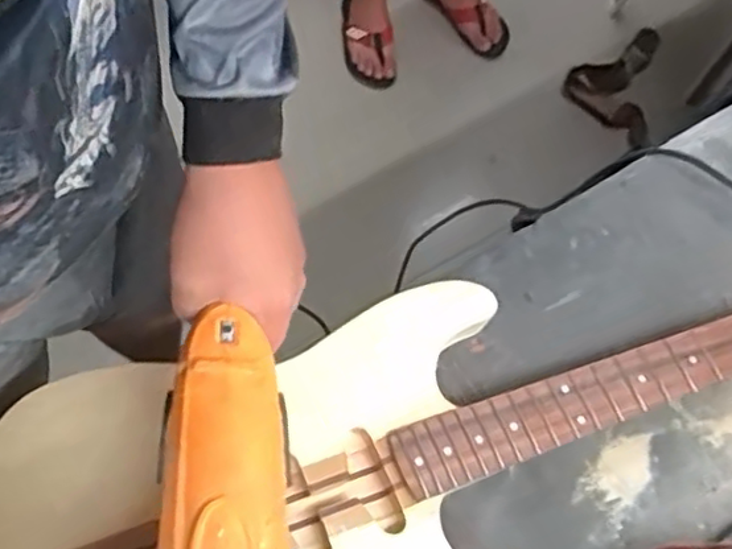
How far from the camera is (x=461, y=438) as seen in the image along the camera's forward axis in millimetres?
594

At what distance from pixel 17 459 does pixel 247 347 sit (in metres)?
0.25

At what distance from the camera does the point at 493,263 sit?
2.395ft

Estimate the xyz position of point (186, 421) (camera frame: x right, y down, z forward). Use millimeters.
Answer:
(-110, 91, 442)

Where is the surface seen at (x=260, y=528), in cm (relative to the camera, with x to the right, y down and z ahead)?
(-6.2, 14.9, 42.0)

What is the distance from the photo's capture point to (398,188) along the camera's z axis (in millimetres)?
1876

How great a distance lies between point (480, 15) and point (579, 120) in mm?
325

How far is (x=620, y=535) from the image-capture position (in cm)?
62.5

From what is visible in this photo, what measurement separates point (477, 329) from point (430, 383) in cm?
6.8

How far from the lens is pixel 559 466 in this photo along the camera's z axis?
2.105ft

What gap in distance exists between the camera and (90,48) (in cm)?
34.3

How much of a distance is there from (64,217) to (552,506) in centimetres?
44.5

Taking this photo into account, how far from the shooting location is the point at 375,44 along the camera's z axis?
1.76 meters

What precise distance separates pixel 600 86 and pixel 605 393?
53.41 inches

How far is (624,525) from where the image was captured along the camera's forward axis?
0.63m

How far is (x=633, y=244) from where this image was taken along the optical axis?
75.7 centimetres

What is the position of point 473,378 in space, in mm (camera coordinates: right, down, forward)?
(88, 93, 665)
